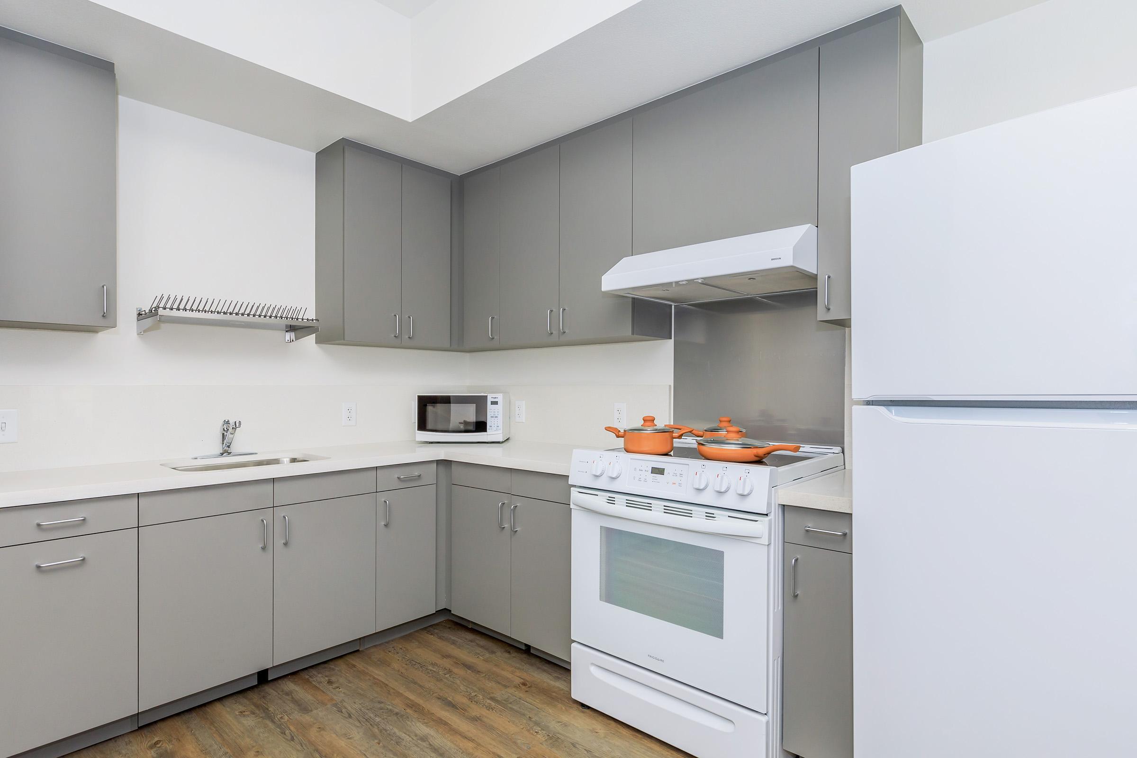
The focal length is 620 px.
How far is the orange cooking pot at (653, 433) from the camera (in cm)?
220.5
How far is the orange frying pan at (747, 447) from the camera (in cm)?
199.1
